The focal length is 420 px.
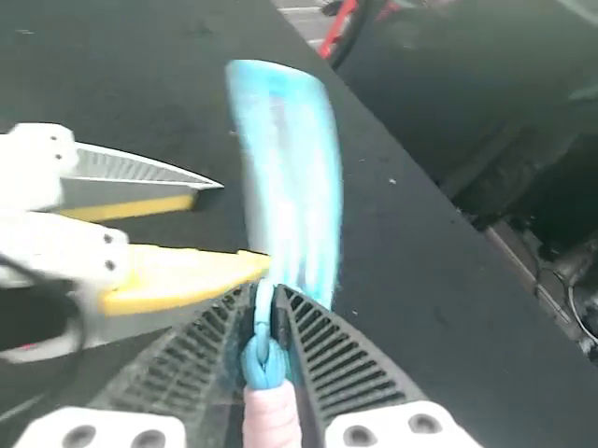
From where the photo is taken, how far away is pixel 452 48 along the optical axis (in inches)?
30.08

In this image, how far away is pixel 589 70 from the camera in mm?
677

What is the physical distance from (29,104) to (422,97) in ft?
2.28

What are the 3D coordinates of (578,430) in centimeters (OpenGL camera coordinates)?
(27.3, -20.3, -40.2)

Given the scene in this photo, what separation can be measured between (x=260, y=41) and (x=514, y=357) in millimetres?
471

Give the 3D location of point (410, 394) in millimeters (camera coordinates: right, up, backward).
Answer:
(23, -35, -84)

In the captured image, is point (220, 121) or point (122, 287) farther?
point (220, 121)

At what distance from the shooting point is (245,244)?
1.267 feet

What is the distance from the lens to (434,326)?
0.41m

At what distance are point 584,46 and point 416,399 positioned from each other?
0.76 m

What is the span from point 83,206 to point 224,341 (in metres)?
0.09

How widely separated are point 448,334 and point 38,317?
0.37 metres

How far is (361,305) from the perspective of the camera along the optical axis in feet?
1.29

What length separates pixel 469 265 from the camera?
0.47 meters

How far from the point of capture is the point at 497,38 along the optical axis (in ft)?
2.31

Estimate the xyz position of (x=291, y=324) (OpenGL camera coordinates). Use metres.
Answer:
(0.000, -0.027, -0.108)

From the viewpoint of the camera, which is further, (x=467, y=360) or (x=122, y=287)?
(x=467, y=360)

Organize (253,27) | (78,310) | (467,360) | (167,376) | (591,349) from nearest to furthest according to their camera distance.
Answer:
(167,376) → (78,310) → (467,360) → (253,27) → (591,349)

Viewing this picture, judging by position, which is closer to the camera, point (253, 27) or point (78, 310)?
point (78, 310)

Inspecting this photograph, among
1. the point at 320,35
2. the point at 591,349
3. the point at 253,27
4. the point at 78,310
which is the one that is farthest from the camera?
the point at 320,35

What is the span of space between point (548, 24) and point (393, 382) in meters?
0.74

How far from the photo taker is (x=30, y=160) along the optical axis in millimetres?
138

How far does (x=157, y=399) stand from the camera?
80mm
